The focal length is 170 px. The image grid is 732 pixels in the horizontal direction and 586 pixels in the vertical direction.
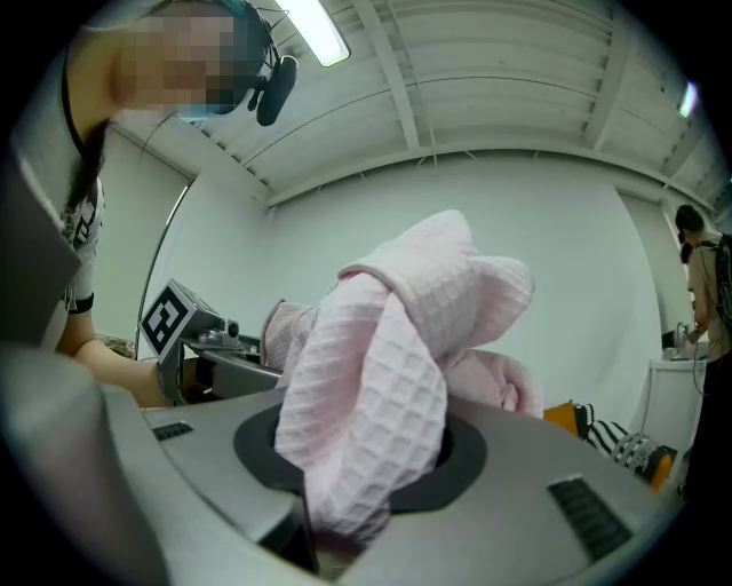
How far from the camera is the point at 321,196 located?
5.329 feet

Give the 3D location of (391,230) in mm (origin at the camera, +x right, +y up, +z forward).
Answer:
(186, 471, 1253)

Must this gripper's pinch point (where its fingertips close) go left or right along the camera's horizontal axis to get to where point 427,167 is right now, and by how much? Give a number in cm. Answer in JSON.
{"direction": "right", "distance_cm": 52.8}

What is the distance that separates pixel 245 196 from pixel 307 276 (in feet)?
4.128

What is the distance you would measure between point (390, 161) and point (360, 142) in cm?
32.6

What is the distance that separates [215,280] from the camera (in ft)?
4.371

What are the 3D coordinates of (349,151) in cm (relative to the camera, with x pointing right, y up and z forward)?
(-16.3, 130.7, 133.3)

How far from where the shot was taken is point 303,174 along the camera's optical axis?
1.580 m

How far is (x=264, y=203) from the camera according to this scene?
5.769ft

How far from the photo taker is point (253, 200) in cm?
164.6

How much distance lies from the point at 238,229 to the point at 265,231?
0.330 meters

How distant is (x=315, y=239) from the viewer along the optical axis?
150.8cm

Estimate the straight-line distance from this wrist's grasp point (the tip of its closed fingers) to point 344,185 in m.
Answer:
1.830

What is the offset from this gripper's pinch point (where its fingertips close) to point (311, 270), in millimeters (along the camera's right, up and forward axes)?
(-469, 245, 1332)

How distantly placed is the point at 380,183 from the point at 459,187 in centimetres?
67.3

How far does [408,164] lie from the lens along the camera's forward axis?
133.5 centimetres

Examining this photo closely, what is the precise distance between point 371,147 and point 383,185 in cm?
39.4

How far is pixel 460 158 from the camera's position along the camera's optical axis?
116.8cm

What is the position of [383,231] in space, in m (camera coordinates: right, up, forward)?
(0.127, 0.468, 1.274)

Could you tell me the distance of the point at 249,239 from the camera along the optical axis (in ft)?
5.476

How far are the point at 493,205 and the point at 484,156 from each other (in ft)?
1.851
